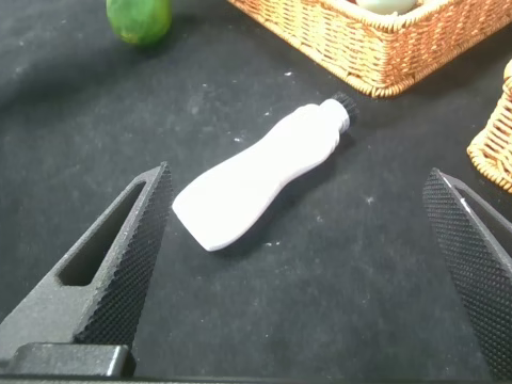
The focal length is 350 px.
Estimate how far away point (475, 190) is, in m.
0.23
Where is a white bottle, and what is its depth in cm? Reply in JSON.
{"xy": [225, 198], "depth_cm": 21.9}
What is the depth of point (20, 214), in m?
0.27
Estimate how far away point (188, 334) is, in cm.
20.1
